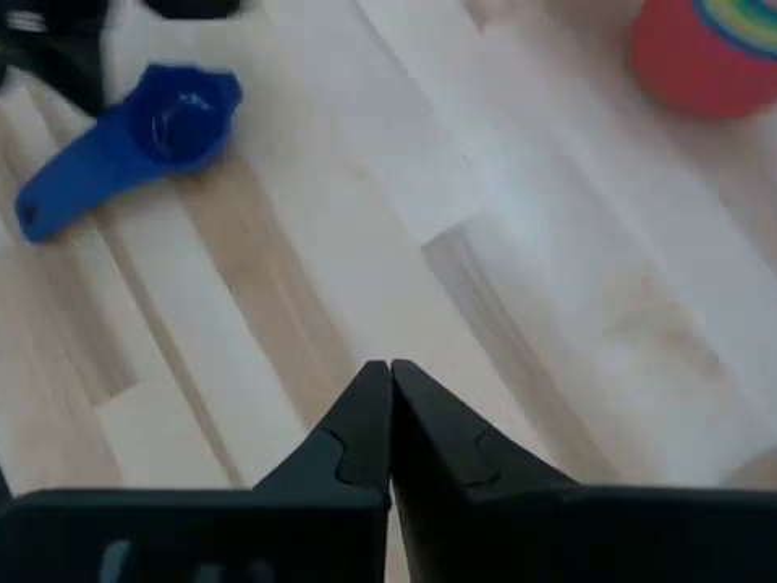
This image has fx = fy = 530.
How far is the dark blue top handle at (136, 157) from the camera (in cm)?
26.7
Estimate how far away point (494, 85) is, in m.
0.260
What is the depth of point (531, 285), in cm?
24.6
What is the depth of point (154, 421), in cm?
25.0
